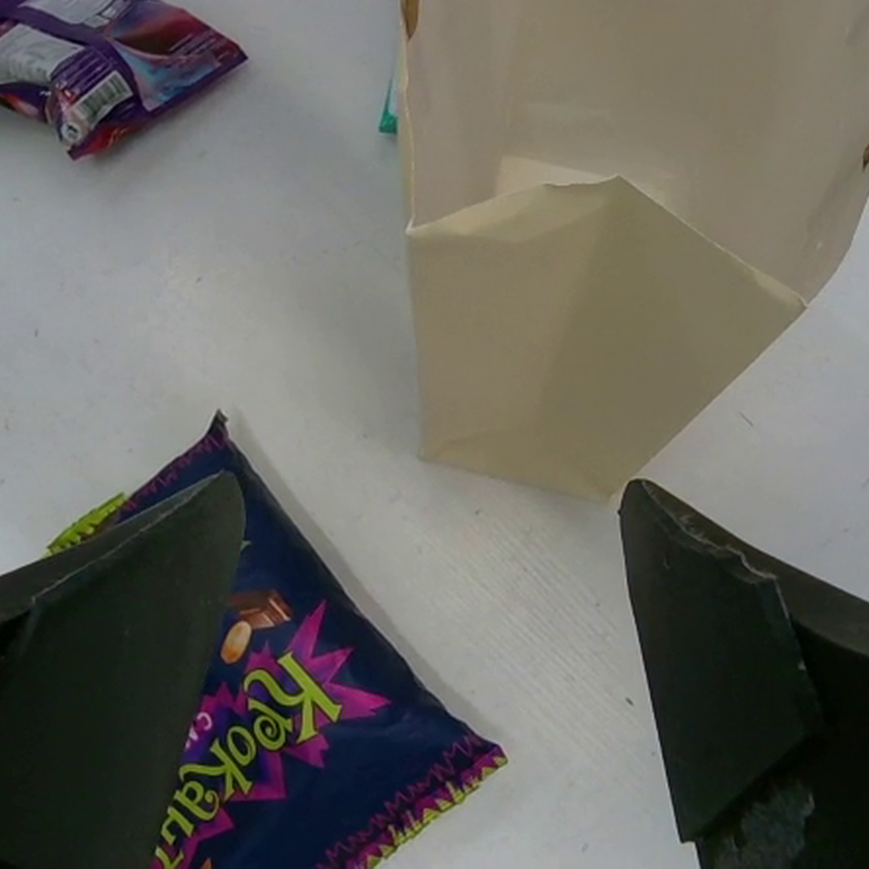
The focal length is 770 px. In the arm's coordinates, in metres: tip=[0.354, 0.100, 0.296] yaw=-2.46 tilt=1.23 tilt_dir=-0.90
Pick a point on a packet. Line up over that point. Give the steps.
Packet: at (75, 49)
Where the gripper would land: (429, 617)
Offset right in the image: about -0.219 m
Offset up in the image: about 0.319 m
Image right, in the arm's axes = (cos(yaw), sin(yaw)) = (cos(-2.46), sin(-2.46)) = (-0.777, -0.630)
Image up, in the arm's axes = (-sin(yaw), cos(yaw)) = (0.630, -0.777)
Move = offset right * image right + offset up * image up = -0.219 * (-0.777, -0.630) + 0.319 * (0.630, -0.777) = (0.371, -0.110) m
New position = tip + move = (0.354, 0.100) + (0.371, -0.110) = (0.725, -0.010) m
Distance to move = sqrt(0.371^2 + (-0.110)^2) = 0.387 m
Already lined up (within 0.02 m)? 0.387 >= 0.02, so no
